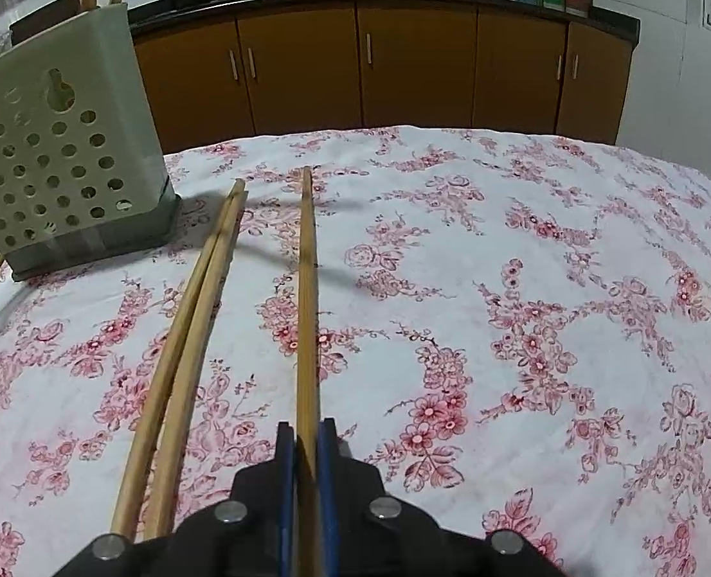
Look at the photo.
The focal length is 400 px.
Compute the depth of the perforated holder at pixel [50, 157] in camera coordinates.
I'd say 15.7 cm.
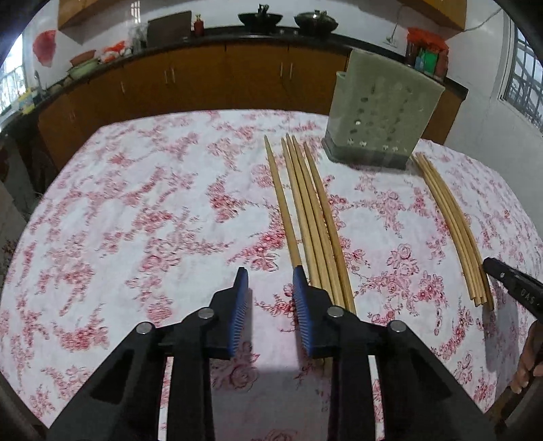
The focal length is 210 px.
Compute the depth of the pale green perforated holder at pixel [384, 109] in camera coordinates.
I'd say 19.0 cm.
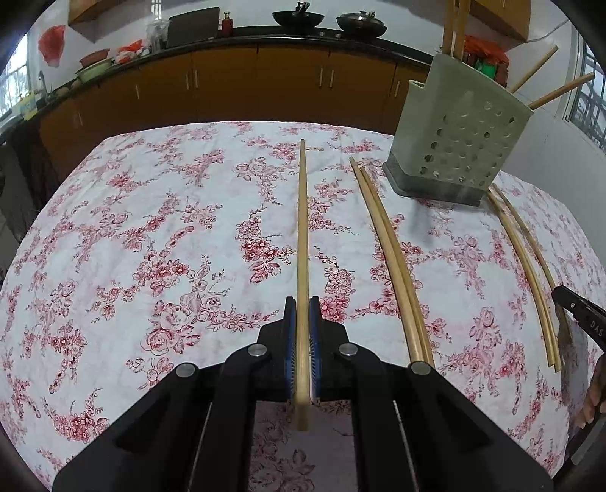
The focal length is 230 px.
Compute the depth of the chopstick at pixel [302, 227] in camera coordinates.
I'd say 16.5 cm.
